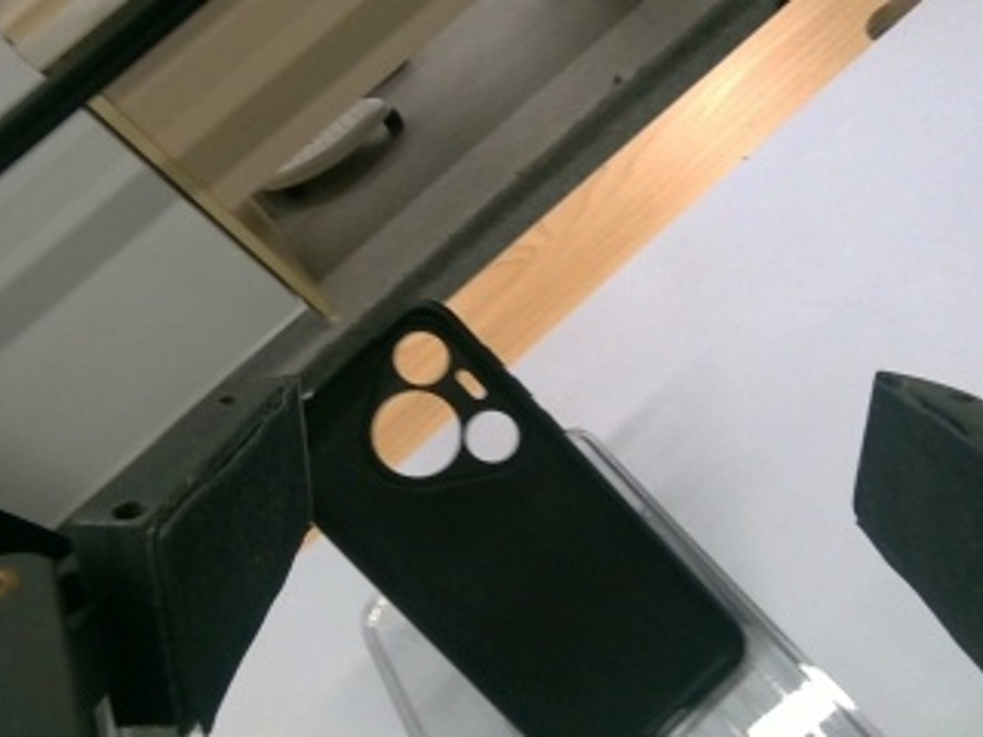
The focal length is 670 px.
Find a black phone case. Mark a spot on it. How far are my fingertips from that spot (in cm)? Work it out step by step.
Where the fingertips would meet: at (568, 411), depth ≈ 11.4 cm
Black phone case: at (508, 548), depth ≈ 22.2 cm
Forward = object depth - fingertip depth = 22.2 - 11.4 = 10.8 cm
Right of the fingertips ≈ -1.1 cm
Down from the fingertips ≈ 5.3 cm
Distance = √(forward² + right² + down²) = √(10.8² + (-1.1)² + 5.3²) = 12.1 cm
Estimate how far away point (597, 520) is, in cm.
22.3
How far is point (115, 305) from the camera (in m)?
1.209
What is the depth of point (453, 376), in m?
0.222
